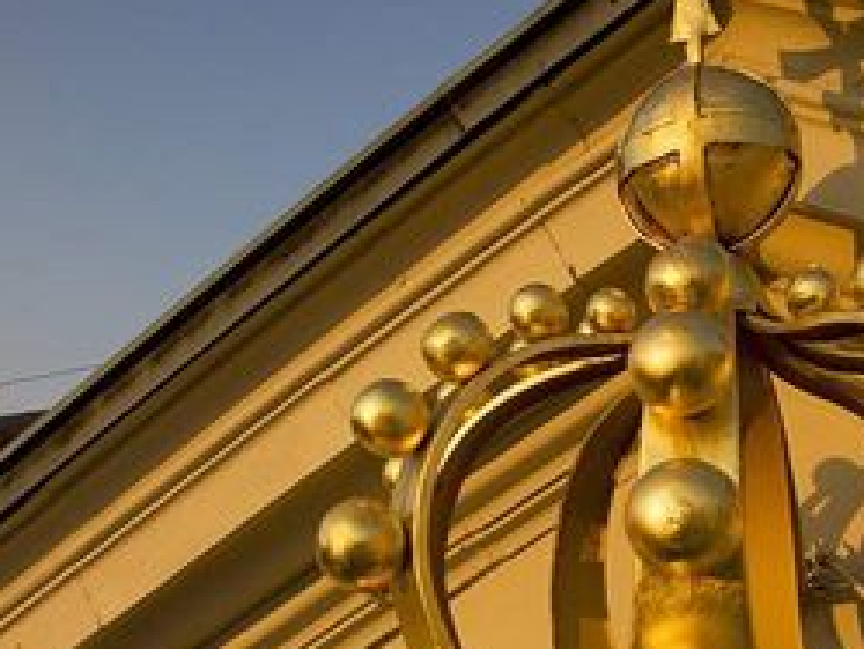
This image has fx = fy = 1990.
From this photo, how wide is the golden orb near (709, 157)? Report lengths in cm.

roughly 24 cm

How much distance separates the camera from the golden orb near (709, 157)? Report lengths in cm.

Roughly 253 cm.

